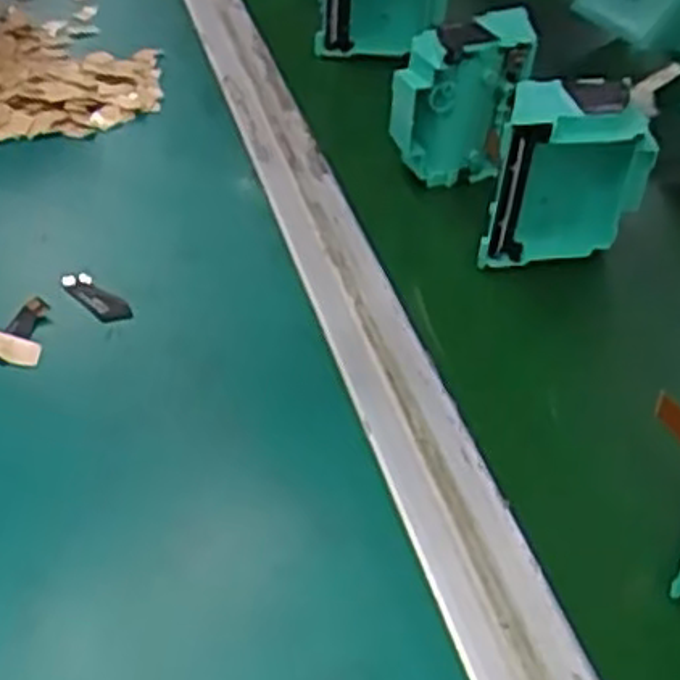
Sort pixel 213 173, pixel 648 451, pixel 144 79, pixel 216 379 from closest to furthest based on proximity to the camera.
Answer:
pixel 648 451
pixel 216 379
pixel 213 173
pixel 144 79

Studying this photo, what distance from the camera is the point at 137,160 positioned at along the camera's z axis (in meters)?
0.52

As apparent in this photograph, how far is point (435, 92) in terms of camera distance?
1.619 feet

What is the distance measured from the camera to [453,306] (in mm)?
470

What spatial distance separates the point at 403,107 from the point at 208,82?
0.482ft

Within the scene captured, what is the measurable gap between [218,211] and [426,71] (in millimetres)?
121

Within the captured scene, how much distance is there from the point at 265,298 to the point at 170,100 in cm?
19.4

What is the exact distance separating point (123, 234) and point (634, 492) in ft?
0.84

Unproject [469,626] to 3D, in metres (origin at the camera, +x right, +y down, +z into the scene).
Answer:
(0.040, 0.089, 0.308)

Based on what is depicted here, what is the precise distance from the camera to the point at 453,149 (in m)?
0.51

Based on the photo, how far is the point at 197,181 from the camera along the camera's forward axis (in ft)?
1.67

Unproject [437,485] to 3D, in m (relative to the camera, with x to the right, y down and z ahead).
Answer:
(0.035, 0.052, 0.354)

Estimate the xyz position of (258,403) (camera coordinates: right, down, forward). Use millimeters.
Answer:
(-33, 26, 402)

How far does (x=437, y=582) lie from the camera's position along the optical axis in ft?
1.05

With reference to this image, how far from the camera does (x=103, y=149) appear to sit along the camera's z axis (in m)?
0.54

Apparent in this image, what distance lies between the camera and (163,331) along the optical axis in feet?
1.39

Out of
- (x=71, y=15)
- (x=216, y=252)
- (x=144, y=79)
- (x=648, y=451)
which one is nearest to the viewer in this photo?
(x=648, y=451)

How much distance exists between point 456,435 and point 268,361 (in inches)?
3.25

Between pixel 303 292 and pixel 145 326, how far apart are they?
6.9 centimetres

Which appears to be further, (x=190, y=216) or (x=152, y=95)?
(x=152, y=95)

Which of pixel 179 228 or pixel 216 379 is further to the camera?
pixel 179 228

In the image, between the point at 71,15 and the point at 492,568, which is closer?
the point at 492,568

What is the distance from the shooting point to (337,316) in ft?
1.39
